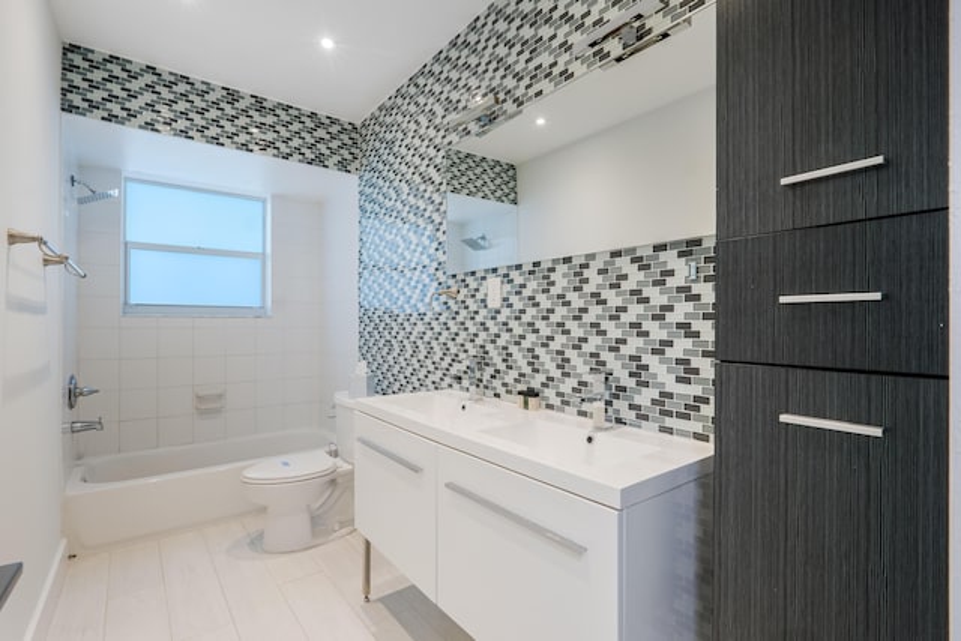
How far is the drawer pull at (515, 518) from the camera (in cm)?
117.4
